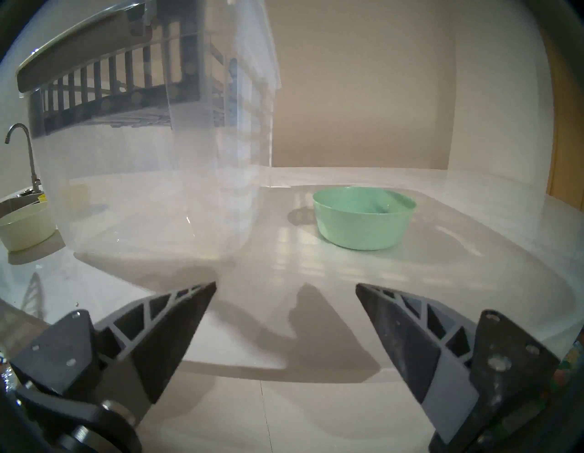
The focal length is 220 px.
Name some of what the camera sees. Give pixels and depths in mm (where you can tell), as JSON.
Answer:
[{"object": "clear tub", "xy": [152, 189]}, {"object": "green bowl", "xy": [363, 217], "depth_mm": 206}, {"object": "drying rack", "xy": [94, 82]}]

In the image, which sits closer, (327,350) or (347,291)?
(327,350)

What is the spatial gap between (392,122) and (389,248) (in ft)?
3.489

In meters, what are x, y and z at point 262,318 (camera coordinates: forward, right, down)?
(0.148, -0.018, 0.064)

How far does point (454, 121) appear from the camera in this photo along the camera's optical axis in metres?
1.023

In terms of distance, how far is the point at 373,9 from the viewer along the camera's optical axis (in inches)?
33.74

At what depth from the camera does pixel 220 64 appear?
152 millimetres

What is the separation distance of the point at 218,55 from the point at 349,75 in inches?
42.49

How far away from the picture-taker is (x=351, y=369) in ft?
0.367

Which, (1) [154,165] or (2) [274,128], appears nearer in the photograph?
(1) [154,165]

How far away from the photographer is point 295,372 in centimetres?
11.2

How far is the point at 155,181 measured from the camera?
0.188m

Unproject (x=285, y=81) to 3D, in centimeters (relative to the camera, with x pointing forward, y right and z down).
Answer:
(101.4, -1.4, -68.5)

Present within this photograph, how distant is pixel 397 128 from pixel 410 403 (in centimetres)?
123.6

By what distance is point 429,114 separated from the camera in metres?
1.031

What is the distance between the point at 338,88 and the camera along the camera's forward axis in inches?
39.97

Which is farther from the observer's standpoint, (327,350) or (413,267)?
(413,267)

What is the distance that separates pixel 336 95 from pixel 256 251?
1058 millimetres
